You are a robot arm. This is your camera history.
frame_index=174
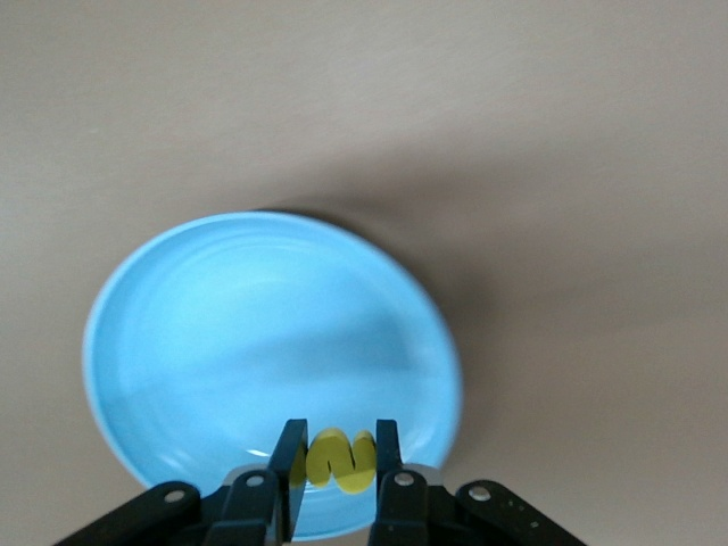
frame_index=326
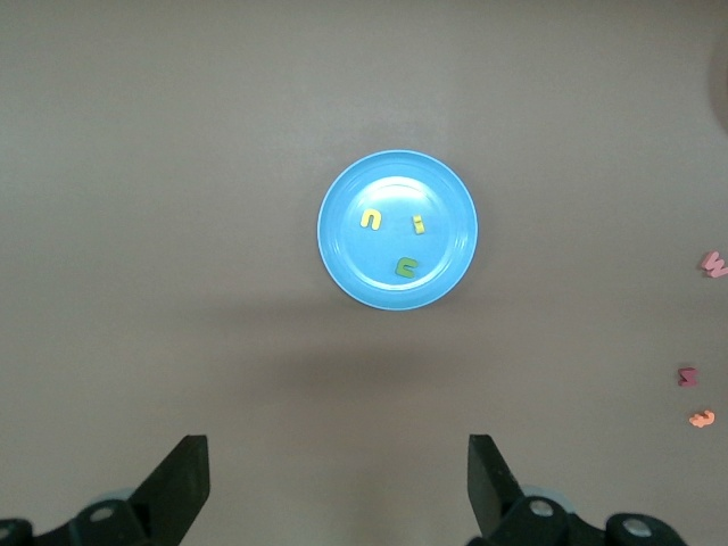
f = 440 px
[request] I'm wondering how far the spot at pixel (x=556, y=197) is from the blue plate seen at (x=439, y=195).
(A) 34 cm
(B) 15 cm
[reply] (B) 15 cm
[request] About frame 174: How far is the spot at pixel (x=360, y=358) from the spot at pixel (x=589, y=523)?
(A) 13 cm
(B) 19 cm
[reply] (B) 19 cm
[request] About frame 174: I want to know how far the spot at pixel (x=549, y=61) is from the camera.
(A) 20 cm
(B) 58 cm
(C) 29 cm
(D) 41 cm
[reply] (A) 20 cm
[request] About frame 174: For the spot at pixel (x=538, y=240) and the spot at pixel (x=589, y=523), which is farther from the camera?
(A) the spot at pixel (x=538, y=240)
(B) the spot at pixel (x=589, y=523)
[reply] (B) the spot at pixel (x=589, y=523)
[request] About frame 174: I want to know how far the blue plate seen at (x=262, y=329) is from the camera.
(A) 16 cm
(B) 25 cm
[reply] (B) 25 cm
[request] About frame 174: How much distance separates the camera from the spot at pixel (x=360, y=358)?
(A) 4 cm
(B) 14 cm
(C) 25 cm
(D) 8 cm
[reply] (C) 25 cm
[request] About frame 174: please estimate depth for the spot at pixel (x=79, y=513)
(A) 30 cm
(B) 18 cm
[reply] (A) 30 cm
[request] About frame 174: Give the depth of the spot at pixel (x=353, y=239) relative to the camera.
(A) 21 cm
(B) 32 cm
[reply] (A) 21 cm
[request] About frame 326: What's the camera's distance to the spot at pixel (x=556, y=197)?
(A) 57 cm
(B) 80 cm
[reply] (A) 57 cm
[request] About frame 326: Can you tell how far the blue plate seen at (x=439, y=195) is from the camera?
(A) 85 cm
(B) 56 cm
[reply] (B) 56 cm
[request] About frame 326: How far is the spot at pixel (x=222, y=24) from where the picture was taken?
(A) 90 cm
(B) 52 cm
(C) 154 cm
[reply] (B) 52 cm
